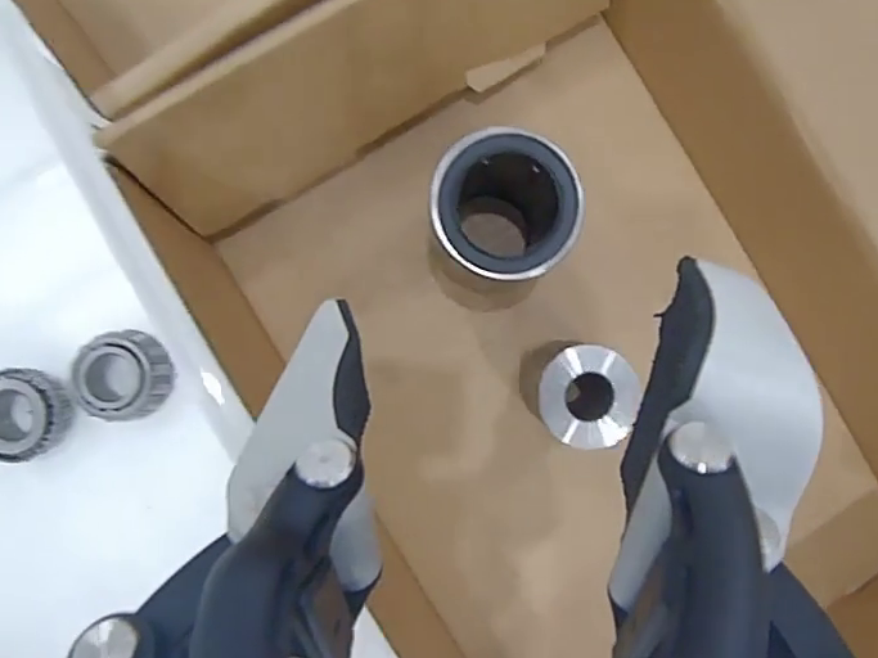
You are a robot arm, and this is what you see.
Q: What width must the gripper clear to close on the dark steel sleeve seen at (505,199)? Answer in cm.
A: 4.9 cm, roughly.
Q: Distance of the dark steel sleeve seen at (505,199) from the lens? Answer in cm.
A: Estimated at 24.3 cm.
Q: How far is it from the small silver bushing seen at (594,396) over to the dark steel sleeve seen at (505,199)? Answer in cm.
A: Somewhere around 8.4 cm.
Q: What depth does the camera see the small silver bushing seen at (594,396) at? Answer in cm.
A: I'd say 22.2 cm.
